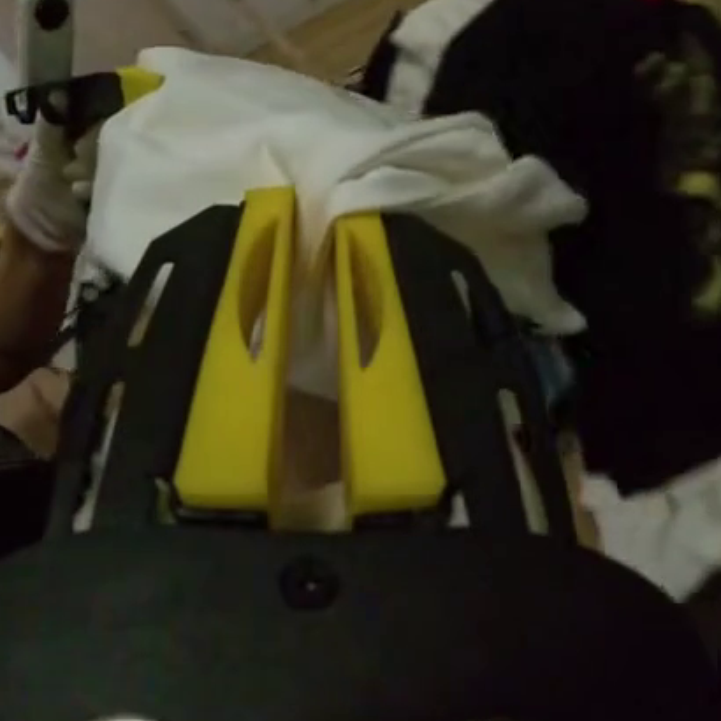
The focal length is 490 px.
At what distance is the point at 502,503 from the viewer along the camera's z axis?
0.227ft

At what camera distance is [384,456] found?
0.07 meters

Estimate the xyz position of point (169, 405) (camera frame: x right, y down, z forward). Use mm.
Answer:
(-29, 8, 74)

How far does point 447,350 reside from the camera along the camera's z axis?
84 mm

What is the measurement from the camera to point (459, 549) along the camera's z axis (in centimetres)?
5.8

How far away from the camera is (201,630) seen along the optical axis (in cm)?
5.0

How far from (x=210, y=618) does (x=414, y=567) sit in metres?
0.02

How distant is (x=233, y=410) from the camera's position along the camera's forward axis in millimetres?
74

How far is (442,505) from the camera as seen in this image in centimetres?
7.1

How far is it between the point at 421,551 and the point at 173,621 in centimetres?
2.9

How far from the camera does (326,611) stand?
5.3cm

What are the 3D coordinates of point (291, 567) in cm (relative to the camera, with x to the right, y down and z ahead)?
(-0.7, 2.4, 5.6)

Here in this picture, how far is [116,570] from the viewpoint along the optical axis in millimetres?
53

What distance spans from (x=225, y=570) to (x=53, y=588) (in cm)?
2.1

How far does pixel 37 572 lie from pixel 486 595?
5.2 centimetres

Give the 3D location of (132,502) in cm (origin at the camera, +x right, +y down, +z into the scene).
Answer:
(-3.0, 2.1, 6.5)
